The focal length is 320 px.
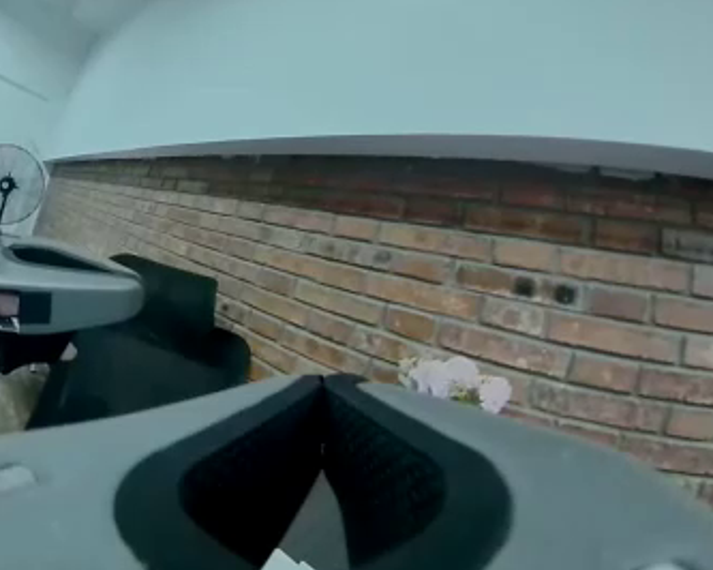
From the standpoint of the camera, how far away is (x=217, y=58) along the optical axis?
0.920 metres

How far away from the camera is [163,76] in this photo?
1.132 meters

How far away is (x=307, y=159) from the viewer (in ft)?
2.742

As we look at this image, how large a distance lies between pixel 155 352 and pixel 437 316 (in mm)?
678

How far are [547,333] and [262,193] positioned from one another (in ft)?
2.606

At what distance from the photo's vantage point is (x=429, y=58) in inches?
21.36

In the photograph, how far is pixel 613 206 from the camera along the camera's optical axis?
502 millimetres

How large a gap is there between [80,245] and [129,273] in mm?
2146

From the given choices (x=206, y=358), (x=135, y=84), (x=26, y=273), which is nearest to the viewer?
(x=26, y=273)

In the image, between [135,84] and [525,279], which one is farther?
[135,84]

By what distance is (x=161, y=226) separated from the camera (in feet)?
3.774

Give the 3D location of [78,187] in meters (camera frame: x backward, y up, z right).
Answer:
(-1.882, 0.653, -2.139)

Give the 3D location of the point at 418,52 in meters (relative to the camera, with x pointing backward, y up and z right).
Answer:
(-0.555, 0.473, 0.141)

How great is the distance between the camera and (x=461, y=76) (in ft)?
1.677

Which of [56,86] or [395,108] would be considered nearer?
[395,108]

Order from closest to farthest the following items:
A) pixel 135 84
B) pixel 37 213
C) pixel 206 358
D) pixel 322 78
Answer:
pixel 322 78
pixel 206 358
pixel 135 84
pixel 37 213

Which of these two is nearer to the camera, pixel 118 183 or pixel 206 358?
pixel 206 358

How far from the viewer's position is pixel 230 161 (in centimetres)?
99.6

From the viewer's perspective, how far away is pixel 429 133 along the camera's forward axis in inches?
21.04

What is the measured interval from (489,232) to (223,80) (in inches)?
37.11

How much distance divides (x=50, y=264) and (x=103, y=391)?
0.696m

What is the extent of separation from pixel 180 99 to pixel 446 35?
101.1cm

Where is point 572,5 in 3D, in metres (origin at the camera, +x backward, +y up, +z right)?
(-0.411, 0.497, 0.434)
